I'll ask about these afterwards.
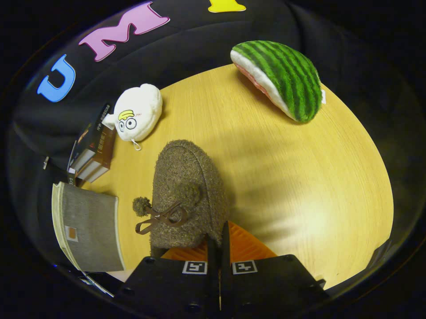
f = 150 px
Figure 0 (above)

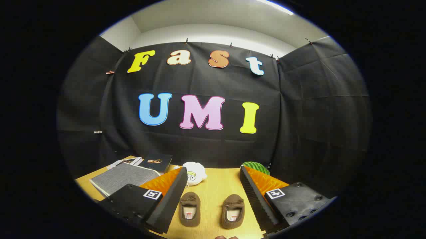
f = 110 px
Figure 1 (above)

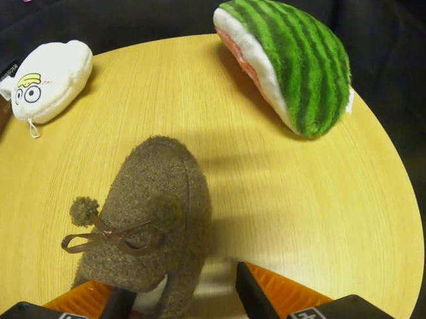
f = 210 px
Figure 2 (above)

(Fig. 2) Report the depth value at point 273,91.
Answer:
roughly 207 mm
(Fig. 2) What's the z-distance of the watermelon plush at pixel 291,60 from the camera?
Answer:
roughly 185 mm
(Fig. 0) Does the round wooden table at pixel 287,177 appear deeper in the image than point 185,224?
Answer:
yes
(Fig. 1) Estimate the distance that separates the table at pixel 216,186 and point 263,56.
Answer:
roughly 1529 mm
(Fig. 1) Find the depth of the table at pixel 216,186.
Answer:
roughly 535 mm
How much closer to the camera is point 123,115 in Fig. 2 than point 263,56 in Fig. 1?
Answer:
708 mm
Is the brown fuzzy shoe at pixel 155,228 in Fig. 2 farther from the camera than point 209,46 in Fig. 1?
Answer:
no
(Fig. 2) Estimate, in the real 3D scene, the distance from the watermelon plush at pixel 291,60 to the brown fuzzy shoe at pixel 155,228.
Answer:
roughly 210 mm
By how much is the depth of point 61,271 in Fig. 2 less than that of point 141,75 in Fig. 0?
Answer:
346 mm
